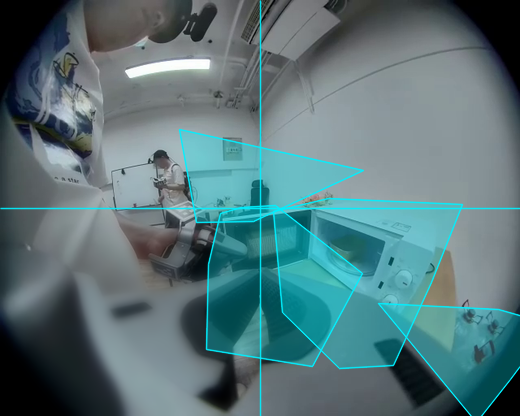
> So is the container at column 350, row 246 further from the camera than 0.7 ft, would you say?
Yep
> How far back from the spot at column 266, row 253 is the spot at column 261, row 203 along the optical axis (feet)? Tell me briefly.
8 ft, approximately.
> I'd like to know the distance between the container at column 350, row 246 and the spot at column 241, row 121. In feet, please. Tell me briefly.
They're about 11 ft apart.
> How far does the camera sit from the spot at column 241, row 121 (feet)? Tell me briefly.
Close to 9 ft.
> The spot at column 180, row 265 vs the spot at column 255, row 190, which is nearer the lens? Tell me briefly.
Closer: the spot at column 180, row 265
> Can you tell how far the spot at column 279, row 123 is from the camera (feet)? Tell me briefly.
Approximately 7 ft.
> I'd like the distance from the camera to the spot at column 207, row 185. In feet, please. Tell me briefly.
The camera is 9 ft from the spot at column 207, row 185.
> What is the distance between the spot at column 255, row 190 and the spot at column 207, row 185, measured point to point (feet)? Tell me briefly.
Best guess: 4 ft.
